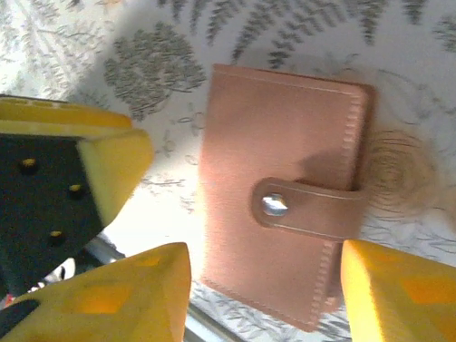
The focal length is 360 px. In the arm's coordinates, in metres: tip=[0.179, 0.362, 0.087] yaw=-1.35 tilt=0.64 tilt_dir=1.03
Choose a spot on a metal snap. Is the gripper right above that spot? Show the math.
Metal snap: pixel (275, 204)
Going straight down, the gripper lands at: (327, 212)
Error right in the image: about -0.021 m
Error up in the image: about 0.002 m
Image right, in the arm's axes = (cos(yaw), sin(yaw)) = (cos(-1.35), sin(-1.35)) = (0.219, -0.976)
Image up, in the arm's axes = (-sin(yaw), cos(yaw)) = (0.976, 0.219)
Move = error right * image right + error up * image up = -0.021 * (0.219, -0.976) + 0.002 * (0.976, 0.219) = (-0.003, 0.021) m
Target = tip + move = (0.179, 0.362) + (-0.003, 0.021) = (0.176, 0.383) m
Length of the move = sqrt((-0.003)^2 + 0.021^2) = 0.021 m
Lined up (within 0.02 m)? 0.021 >= 0.02, so no
